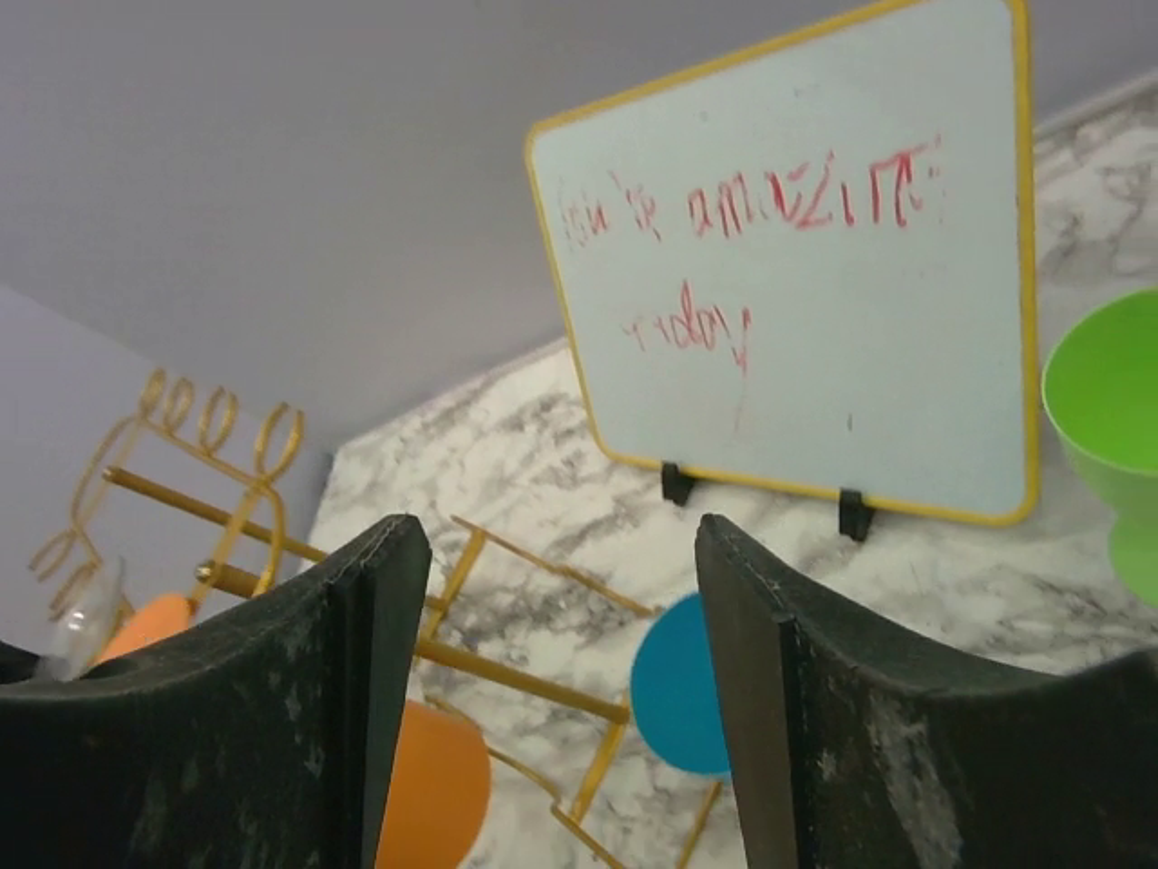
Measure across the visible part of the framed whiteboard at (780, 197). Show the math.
True span ≈ 27.8 cm
Opposite edges: (777, 41), (786, 489)
Apparent span = √((786 - 777)² + (489 - 41)²) = 448 px
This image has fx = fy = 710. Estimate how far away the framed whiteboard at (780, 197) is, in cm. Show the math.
Depth = focal length · true span / apparent span = 710 · 27.8 / 448 = 44.1 cm
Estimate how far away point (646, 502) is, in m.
0.606
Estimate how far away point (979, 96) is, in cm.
32.2
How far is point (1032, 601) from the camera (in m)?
0.391
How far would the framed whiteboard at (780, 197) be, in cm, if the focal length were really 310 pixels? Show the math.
Depth = focal length · true span / apparent span = 310 · 27.8 / 448 = 19.2 cm
